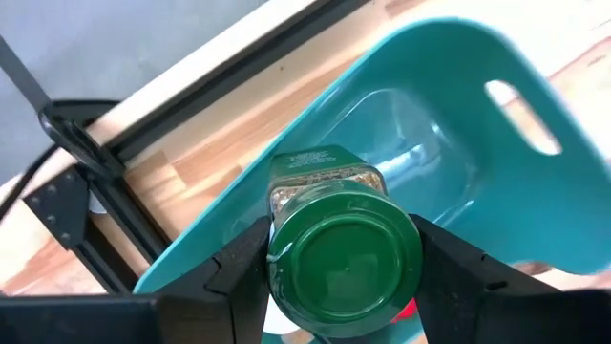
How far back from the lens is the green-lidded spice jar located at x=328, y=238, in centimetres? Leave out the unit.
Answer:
8.4
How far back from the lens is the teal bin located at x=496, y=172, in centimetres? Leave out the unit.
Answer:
25.7
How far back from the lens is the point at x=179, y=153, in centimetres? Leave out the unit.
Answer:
29.0
